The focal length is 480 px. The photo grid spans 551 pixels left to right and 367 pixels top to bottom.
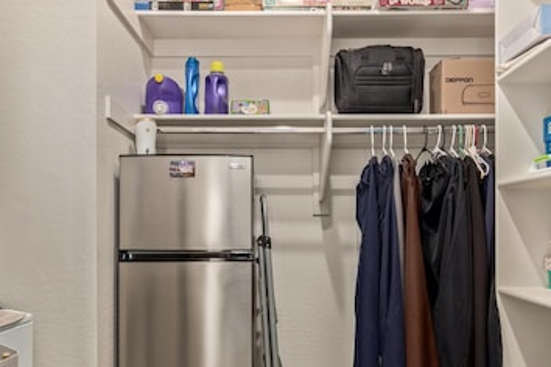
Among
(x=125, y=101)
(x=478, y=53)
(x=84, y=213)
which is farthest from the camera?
(x=478, y=53)

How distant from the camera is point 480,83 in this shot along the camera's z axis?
228 centimetres

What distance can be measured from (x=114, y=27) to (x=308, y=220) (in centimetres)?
130

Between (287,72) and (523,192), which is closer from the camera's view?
(523,192)

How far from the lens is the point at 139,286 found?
75.4 inches

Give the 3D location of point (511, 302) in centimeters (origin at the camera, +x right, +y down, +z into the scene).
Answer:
(95, 48, 188)

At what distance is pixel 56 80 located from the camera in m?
1.85

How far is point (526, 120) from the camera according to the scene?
6.50 ft

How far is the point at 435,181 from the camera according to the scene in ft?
6.68

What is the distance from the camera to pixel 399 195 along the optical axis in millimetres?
2022

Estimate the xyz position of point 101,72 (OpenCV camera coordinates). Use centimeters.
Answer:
(-68, -43, 191)

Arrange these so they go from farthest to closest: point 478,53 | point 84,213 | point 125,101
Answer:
point 478,53 > point 125,101 > point 84,213

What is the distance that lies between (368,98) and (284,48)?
2.11ft

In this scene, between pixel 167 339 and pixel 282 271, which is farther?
pixel 282 271

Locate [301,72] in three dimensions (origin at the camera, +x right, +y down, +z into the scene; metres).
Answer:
(0.14, -0.59, 2.64)

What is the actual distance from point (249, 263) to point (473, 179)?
99 cm

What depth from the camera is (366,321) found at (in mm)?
1973

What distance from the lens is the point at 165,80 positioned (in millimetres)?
2373

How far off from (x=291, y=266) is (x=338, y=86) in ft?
3.15

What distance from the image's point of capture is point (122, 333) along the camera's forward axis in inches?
75.2

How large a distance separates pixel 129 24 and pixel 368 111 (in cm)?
115

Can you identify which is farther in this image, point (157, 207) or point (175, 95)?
point (175, 95)

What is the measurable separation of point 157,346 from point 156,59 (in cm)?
153
